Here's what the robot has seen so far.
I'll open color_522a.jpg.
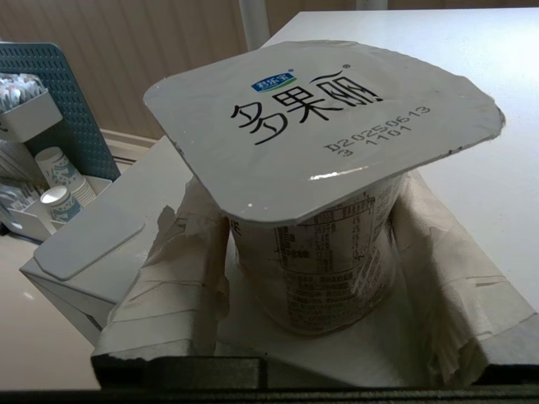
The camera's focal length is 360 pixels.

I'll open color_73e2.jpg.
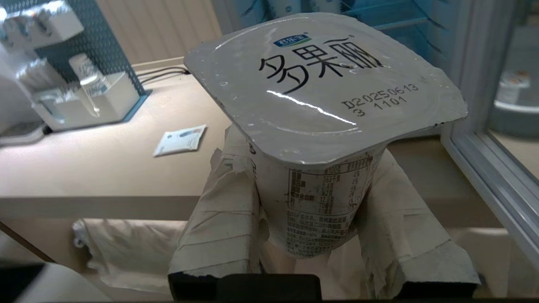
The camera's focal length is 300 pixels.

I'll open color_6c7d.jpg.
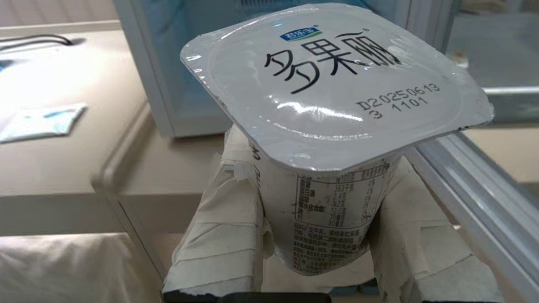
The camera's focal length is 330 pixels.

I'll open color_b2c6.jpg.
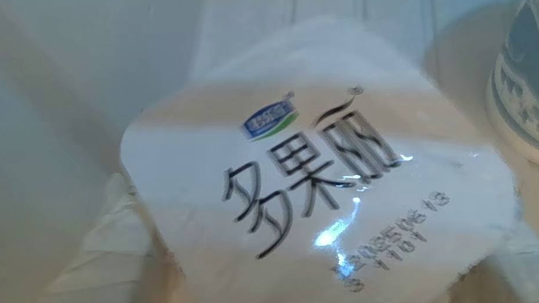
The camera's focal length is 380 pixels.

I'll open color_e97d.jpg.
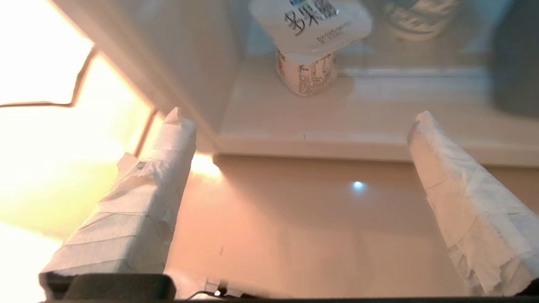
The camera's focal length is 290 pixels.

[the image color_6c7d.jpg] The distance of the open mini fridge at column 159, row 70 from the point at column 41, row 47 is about 711 millimeters.
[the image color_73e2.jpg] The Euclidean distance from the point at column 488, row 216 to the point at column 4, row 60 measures 1322 millimeters.
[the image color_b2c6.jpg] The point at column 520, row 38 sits 108 millimeters from the camera.
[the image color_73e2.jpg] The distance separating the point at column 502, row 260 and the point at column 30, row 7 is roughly 1461 millimeters.
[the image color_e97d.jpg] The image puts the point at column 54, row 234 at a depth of 298 millimeters.
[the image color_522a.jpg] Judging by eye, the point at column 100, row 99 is 1097 millimeters from the camera.
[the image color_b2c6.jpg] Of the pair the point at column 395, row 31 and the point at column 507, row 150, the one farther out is the point at column 395, row 31.
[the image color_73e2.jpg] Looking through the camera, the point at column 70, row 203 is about 751 millimeters away.
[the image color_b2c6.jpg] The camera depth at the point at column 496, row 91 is 131 millimeters.
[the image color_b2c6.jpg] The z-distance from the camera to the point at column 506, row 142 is 137 millimeters.
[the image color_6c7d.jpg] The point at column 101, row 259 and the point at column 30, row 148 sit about 328 millimeters from each other.
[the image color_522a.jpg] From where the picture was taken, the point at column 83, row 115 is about 720 millimeters away.
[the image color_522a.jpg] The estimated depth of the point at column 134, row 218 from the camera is 146 millimeters.
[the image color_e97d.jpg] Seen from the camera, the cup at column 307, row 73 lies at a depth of 221 millimeters.
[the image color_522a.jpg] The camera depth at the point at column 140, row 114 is 1055 millimeters.
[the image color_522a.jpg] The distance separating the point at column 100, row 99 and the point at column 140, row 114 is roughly 151 millimeters.
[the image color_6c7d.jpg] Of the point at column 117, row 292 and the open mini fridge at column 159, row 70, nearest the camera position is the open mini fridge at column 159, row 70.
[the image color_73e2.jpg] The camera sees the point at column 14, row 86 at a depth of 986 millimeters.
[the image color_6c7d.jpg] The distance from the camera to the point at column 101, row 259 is 779 millimeters.
